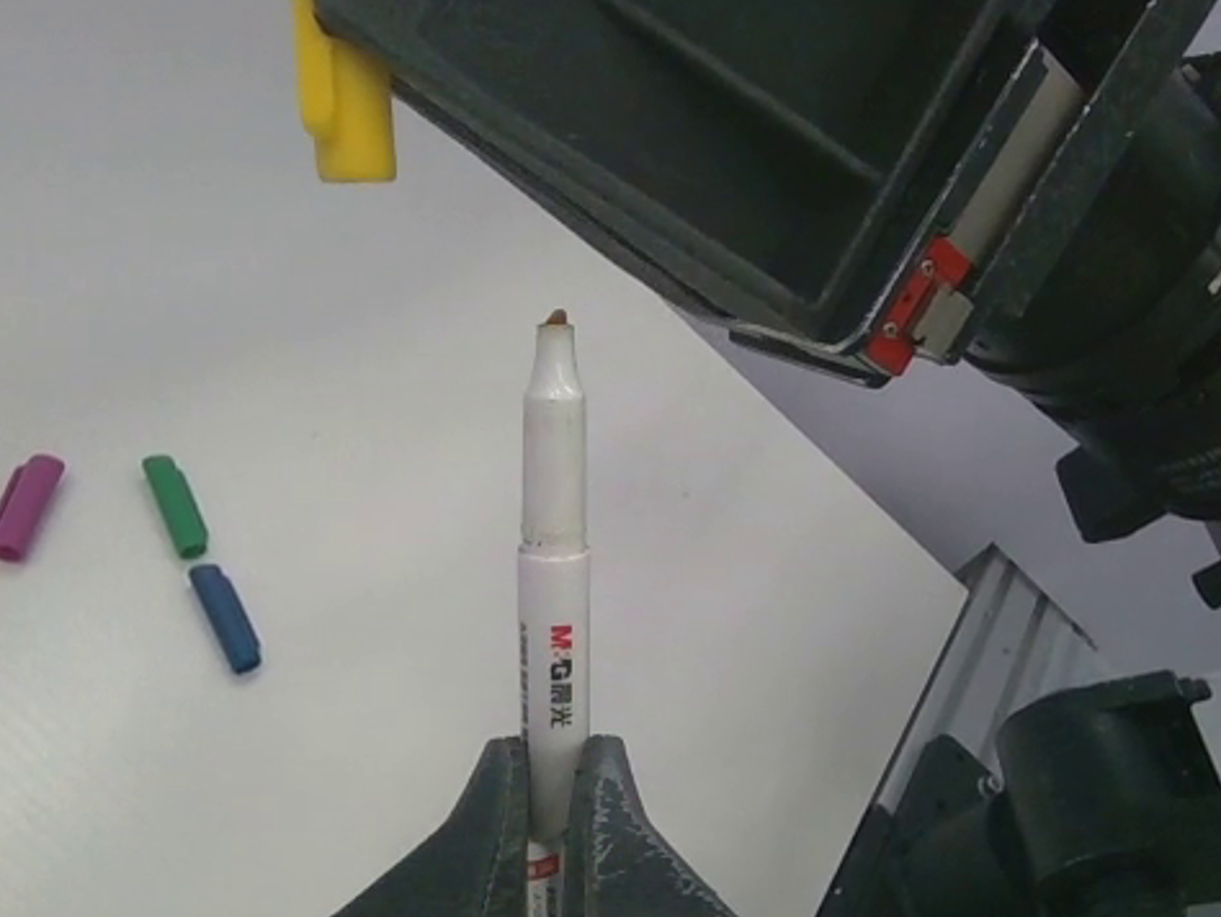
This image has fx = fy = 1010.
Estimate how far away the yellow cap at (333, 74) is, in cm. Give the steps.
Real size ≈ 1.1 cm
Edge pixels: (297, 77), (384, 71)
Size in pixels = sqrt((384 - 297)^2 + (77 - 71)^2) = 87 px
Distance = focal length * real size / size in pixels = 1010 * 1.1 / 87 = 12.8 cm
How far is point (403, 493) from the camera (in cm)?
44.0
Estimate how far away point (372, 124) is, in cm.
13.4
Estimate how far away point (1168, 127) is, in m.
0.157
